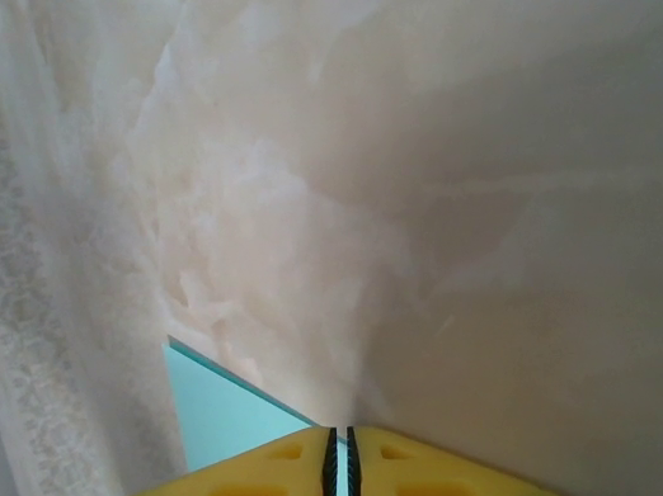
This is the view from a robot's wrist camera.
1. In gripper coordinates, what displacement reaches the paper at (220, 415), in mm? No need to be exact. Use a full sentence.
The gripper should go 33 mm to the left, 25 mm down and 36 mm forward.
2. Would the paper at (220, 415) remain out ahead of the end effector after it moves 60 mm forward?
no
